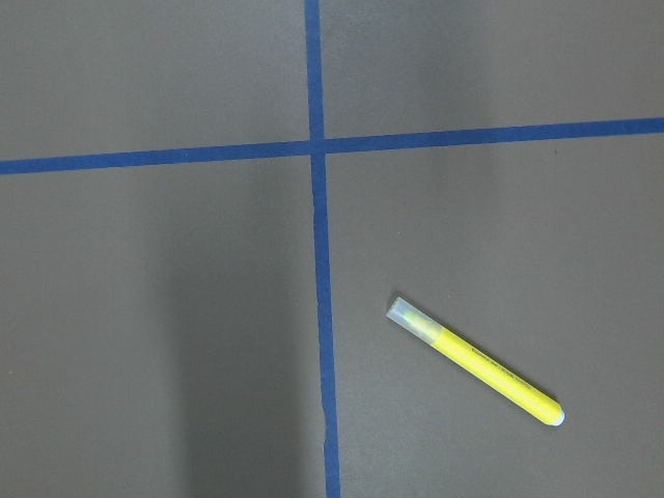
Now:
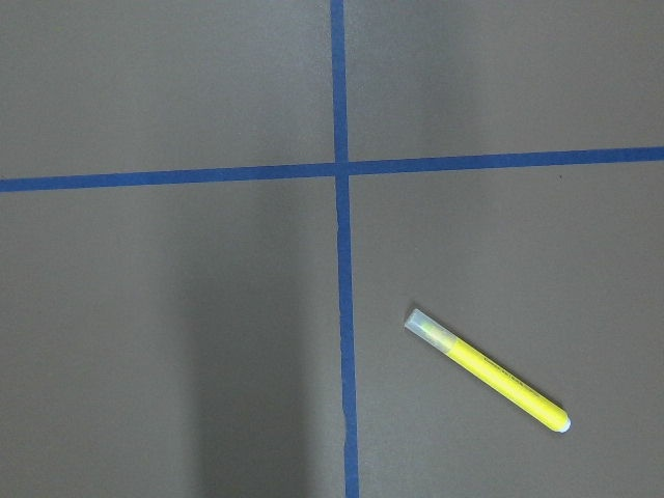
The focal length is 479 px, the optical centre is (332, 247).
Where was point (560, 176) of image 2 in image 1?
[555, 152]
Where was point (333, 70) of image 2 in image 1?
[307, 37]
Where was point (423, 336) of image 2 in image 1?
[407, 327]
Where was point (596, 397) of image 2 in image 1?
[592, 389]
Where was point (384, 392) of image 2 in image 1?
[366, 386]
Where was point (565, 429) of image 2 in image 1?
[559, 422]
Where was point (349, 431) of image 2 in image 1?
[329, 427]
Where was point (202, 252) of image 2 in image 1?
[170, 239]
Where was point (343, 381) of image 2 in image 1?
[323, 374]
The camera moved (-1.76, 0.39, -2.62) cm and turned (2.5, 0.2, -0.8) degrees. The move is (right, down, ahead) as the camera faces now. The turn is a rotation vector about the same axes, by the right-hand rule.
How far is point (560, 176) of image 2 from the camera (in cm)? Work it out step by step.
Match in image 1: (555, 152)
Lens distortion: small
Without the rotation = (555, 152) rotated by (-2.5, -0.2, 0.8) degrees = (552, 177)
Disparity in x = 552 - 560 = -8 px, too small to triangulate
Estimated depth ≈ 35.0 cm
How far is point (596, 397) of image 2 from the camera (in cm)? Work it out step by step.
Match in image 1: (592, 389)
Lens distortion: small
Without the rotation = (592, 389) rotated by (-2.5, -0.2, 0.8) degrees = (591, 415)
Disparity in y = 415 - 397 = 18 px
Pixels from centre = 415 - 247 = 168 px
Depth = (focal length * move down - pixels from centre * move ahead) / disparity = (479 * 0.39 - 168 * (-2.62)) / 18 = (186.81 - (-440.16)) / 18 = 626.97 / 18 = 34.8 cm
